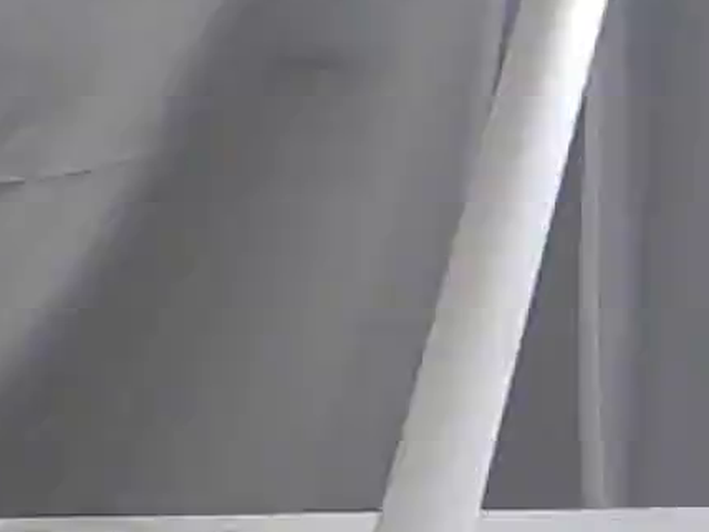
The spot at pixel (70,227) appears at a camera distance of 1.420 m.
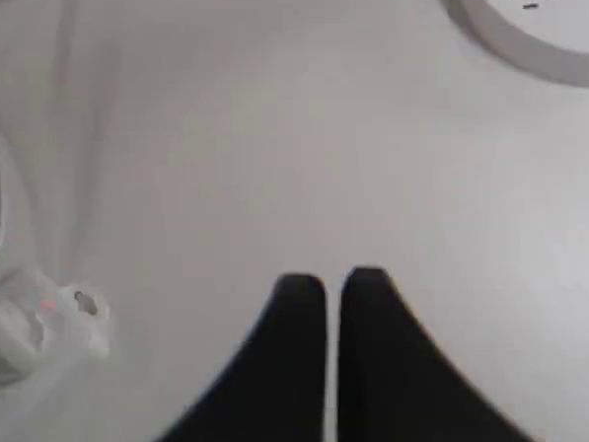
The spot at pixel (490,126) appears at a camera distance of 0.467 m.
